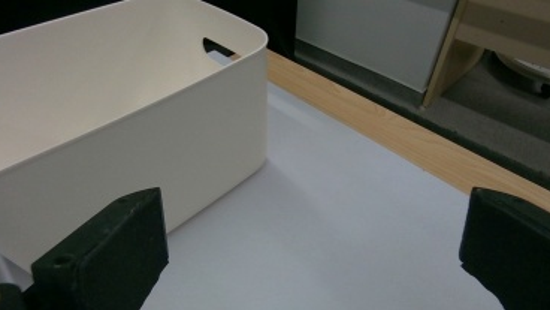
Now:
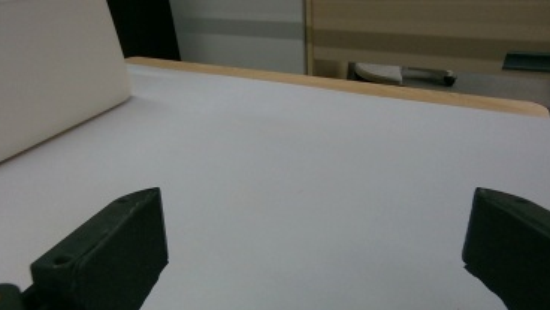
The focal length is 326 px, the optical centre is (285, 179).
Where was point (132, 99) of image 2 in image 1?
[263, 167]
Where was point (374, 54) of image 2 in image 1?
[540, 53]
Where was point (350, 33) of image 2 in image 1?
[518, 19]
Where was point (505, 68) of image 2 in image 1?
out of view
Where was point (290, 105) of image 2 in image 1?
hidden
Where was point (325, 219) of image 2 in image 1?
out of view
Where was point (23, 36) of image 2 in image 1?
[163, 139]
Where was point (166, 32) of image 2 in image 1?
out of view
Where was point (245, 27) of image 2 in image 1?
out of view
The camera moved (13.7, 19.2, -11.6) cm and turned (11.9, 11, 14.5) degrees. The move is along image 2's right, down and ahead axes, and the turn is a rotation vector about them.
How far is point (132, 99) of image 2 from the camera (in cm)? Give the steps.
Match in image 1: (263, 167)
Lens distortion: small
With the camera's turn undone = (263, 167) rotated by (-11.9, -11, -14.5) degrees = (204, 250)
Parallax in y = 250 - 99 = 151 px
Pixels from centre = 250 - 179 = 71 px
Depth = (focal length * move down - pixels from centre * move ahead) / parallax = (326 * 19.2 - 71 * (-11.6)) / 151 = (6259.2 - (-823.6)) / 151 = 7082.8 / 151 = 46.9 cm
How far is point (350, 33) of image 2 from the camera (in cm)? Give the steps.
Match in image 1: (518, 19)
Lens distortion: small
With the camera's turn undone = (518, 19) rotated by (-11.9, -11, -14.5) degrees = (390, 70)
Parallax in x = 390 - 350 = 40 px
Pixels from centre = 390 - 285 = 105 px
Depth = (focal length * move right - pixels from centre * move ahead) / parallax = (326 * 13.7 - 105 * (-11.6)) / 40 = (4466.2 - (-1218)) / 40 = 5684.2 / 40 = 142.1 cm
